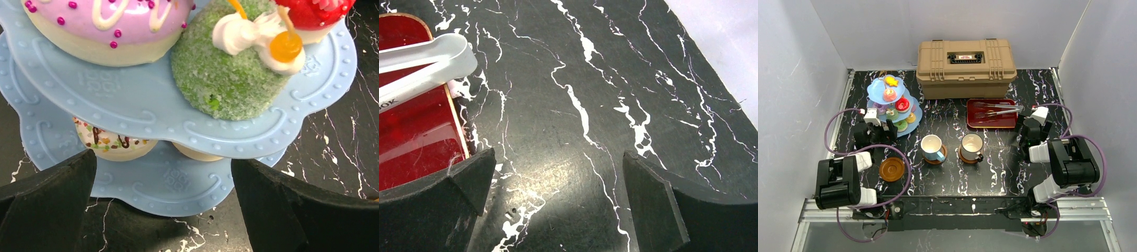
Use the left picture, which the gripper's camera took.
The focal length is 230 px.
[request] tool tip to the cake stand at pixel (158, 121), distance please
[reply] Estimated at 0.061 meters.
